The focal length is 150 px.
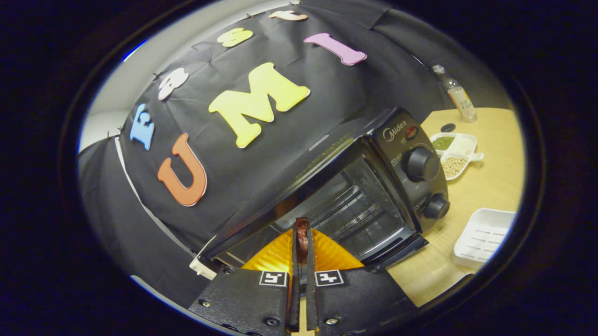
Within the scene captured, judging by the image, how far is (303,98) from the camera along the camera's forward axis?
484mm

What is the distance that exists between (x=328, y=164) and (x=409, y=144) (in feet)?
0.252

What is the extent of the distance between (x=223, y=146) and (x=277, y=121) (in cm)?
22.9

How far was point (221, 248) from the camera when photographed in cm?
13.4

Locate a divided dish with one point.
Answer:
(455, 151)

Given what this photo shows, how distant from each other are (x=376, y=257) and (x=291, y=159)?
42.5 cm

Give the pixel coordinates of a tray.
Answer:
[483,237]

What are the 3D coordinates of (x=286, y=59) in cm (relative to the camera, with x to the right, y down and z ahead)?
(-7.1, -54.9, 46.4)

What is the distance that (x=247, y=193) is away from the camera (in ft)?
1.704

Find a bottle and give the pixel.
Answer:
[460, 95]

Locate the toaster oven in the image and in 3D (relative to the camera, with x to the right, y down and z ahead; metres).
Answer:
(355, 196), at (0.117, 0.066, 0.316)

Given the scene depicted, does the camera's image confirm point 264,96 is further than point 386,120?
Yes

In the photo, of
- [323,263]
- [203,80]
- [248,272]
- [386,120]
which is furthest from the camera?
[203,80]

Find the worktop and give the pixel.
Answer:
[495,182]

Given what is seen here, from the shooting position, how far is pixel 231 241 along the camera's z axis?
5.09 inches

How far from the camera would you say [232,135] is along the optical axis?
1.635 feet

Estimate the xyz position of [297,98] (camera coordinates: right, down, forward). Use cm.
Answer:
(-2.1, -29.9, 48.5)

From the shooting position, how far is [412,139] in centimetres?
10.3

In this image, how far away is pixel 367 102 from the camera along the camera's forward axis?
0.489 meters

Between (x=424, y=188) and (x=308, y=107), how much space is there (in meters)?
0.479

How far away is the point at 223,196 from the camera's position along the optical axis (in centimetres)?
51.8

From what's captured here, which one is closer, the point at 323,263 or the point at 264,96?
the point at 323,263
